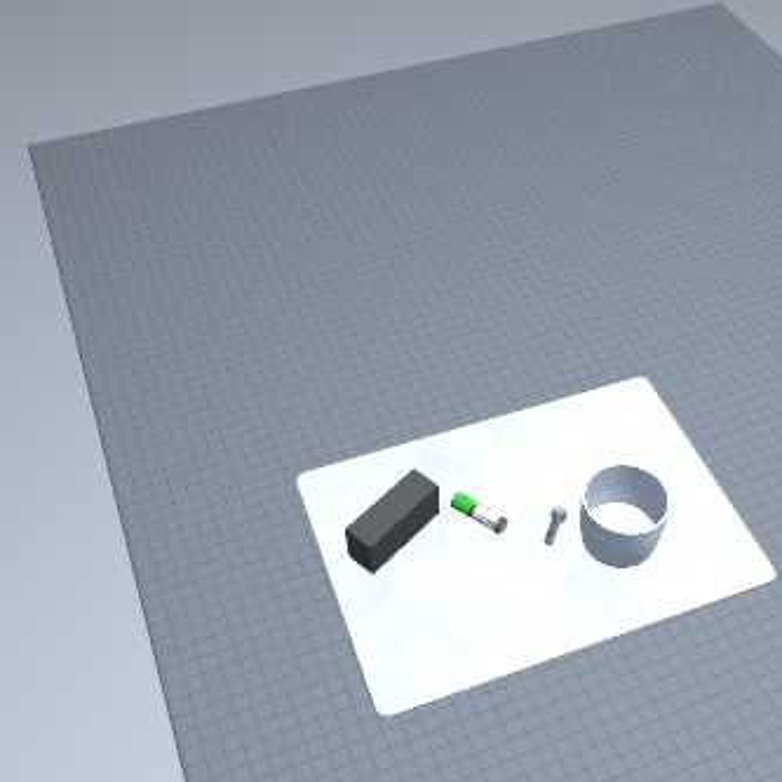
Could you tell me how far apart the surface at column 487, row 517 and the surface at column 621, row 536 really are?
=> 0.118m
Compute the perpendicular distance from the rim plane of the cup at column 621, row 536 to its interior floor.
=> 0.048m
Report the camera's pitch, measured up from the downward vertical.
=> 43 degrees
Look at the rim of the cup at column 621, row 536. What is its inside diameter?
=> 0.066m
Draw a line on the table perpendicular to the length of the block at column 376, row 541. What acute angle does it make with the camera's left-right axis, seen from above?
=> 46 degrees
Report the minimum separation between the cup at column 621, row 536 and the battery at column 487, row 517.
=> 0.060m
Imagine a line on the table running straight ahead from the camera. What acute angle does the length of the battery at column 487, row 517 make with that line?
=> 49 degrees
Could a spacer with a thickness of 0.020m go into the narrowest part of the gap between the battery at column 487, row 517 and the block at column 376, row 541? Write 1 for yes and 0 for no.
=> 0
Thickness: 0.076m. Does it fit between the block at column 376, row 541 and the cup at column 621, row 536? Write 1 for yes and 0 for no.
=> 1
